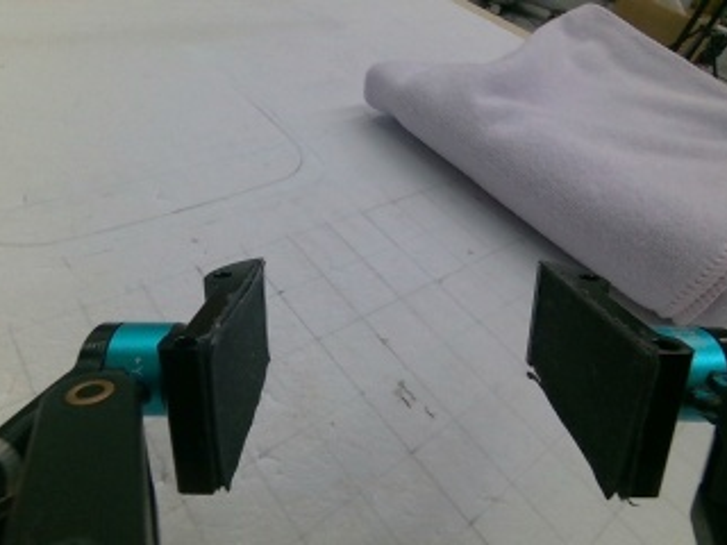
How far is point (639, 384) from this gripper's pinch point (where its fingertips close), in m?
0.054

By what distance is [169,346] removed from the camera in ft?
0.231

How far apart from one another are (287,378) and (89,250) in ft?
0.279

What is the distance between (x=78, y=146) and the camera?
0.690ft

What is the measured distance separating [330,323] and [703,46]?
10.327 ft

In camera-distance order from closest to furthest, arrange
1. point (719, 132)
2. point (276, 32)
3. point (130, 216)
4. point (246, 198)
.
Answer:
point (130, 216) < point (246, 198) < point (719, 132) < point (276, 32)

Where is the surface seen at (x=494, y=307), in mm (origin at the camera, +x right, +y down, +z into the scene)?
(52, 14, 197)

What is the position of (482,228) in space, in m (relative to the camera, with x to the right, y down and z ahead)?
(0.056, -0.021, 0.234)

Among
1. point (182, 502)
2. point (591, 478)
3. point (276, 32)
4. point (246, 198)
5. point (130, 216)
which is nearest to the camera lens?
point (182, 502)

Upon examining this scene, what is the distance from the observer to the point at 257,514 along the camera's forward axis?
4.83 inches

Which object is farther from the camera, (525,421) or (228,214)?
(228,214)

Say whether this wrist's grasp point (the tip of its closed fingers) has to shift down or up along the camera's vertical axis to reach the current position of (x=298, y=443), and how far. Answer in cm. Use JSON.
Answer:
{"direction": "down", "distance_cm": 4.1}

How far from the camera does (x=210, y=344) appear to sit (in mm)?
70

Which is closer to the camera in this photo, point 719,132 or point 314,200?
point 314,200

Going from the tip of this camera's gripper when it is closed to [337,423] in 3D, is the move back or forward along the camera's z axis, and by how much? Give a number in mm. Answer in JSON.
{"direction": "forward", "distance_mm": 32}

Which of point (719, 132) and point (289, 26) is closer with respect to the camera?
point (719, 132)

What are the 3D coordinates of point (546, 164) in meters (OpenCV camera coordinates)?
(0.081, -0.048, 0.220)

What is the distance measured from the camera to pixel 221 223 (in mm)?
196

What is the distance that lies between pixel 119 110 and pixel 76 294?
0.121 meters

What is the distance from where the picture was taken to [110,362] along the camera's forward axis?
0.246 feet

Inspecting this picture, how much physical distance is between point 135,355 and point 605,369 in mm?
75

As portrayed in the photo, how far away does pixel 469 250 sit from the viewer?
0.720 feet

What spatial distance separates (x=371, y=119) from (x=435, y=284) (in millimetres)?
132

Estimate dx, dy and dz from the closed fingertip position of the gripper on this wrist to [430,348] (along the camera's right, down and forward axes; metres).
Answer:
(0.016, 0.019, 0.061)

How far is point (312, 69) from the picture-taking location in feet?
1.045

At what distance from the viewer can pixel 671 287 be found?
7.63 inches
